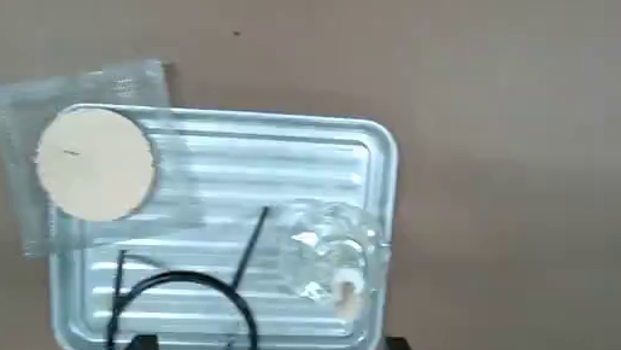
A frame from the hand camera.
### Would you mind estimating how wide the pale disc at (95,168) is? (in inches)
3.3 inches

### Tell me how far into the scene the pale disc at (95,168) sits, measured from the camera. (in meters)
0.343 meters

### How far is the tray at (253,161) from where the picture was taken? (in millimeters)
361 millimeters

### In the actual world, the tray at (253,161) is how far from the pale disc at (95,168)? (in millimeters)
116 millimeters

